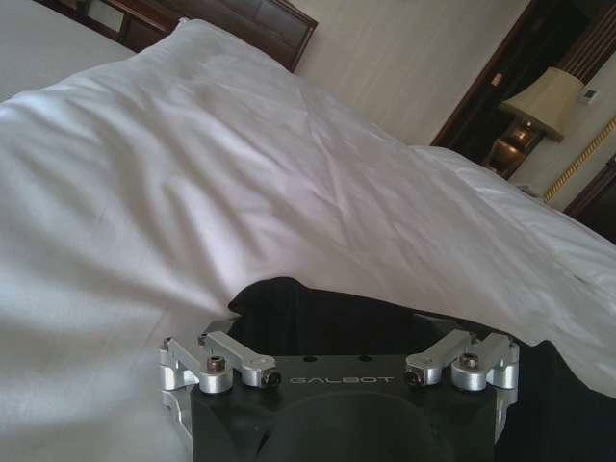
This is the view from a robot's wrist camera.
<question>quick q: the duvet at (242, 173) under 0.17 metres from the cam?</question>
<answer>nope</answer>
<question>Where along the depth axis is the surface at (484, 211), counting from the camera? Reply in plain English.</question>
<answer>0.86 metres or so.</answer>
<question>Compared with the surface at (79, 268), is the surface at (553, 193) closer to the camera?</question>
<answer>nope</answer>
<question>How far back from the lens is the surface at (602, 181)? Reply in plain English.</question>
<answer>I'd say 2.00 metres.</answer>
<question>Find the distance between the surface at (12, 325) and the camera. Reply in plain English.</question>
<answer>Approximately 0.13 metres.</answer>
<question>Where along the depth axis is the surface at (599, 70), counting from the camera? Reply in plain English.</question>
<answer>Somewhere near 2.34 metres.</answer>
